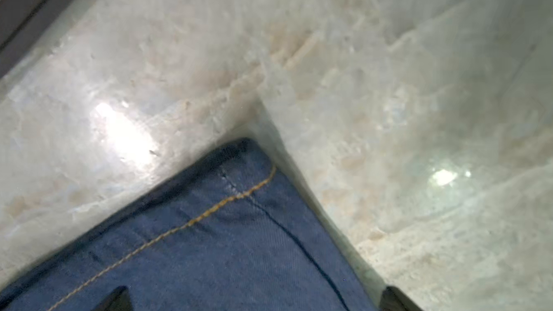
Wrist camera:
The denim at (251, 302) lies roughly 5.3 centimetres from the fingertips.
